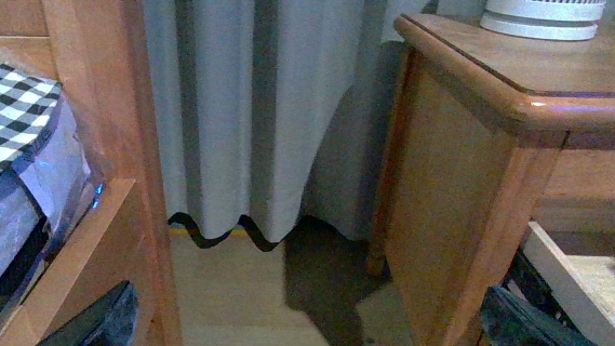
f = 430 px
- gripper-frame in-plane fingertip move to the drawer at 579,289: right 0.223 m, down 0.141 m
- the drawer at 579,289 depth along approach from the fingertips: 0.168 m
